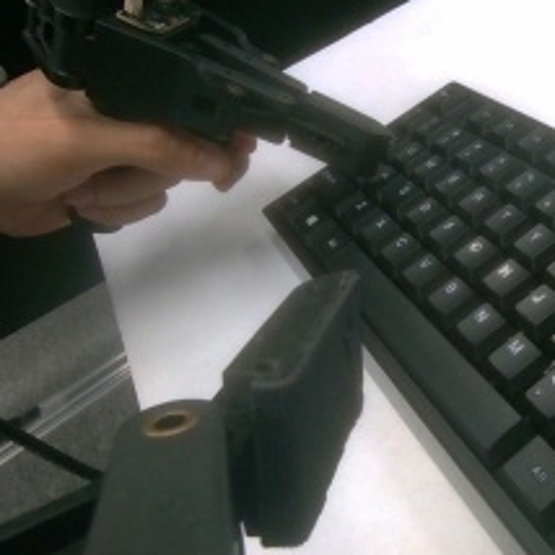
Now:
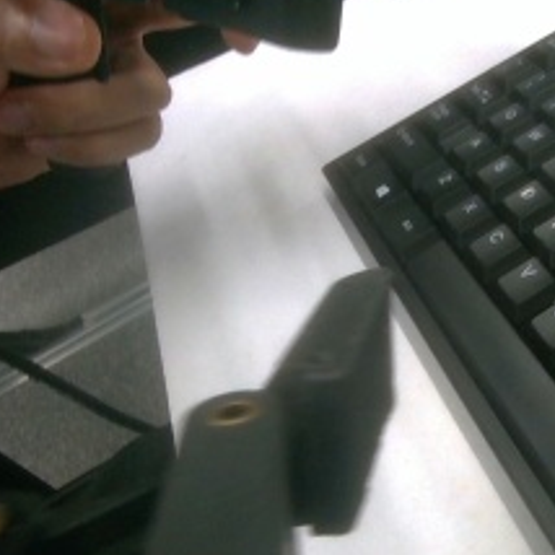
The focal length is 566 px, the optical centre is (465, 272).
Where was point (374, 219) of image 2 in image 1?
[307, 243]
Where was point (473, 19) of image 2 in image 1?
[385, 81]
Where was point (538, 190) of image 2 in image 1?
[432, 204]
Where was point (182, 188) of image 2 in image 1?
[142, 241]
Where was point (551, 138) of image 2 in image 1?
[442, 165]
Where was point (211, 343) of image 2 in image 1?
[175, 360]
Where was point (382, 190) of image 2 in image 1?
[311, 220]
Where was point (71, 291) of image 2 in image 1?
[27, 382]
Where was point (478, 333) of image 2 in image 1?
[389, 313]
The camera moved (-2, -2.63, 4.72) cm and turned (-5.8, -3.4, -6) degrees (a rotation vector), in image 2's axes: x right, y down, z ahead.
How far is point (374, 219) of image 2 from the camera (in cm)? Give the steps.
Match in image 1: (307, 243)
Lens distortion: small
With the camera's turn undone = (307, 243) rotated by (5.8, 3.4, 6) degrees = (348, 171)
Parallax in y = 171 − 219 = -48 px
Pixels from centre = 171 − 272 = -101 px
Depth = (focal length × move down − pixels from centre × move ahead) / parallax = (566 × (-2.63) − (-101) × 4.72) / (-48) = (-1488.58 − (-476.72)) / (-48) = -1011.86 / (-48) = 21.1 cm
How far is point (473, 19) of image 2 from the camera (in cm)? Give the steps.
Match in image 1: (385, 81)
Lens distortion: small
With the camera's turn undone = (385, 81) rotated by (5.8, 3.4, 6) degrees = (441, 10)
Parallax in x = 441 − 473 = -32 px
Pixels from centre = 441 − 465 = -24 px
Depth = (focal length × move right − pixels from centre × move ahead) / parallax = (566 × (-2) − (-24) × 4.72) / (-32) = (-1132 − (-113.28)) / (-32) = -1018.72 / (-32) = 31.8 cm
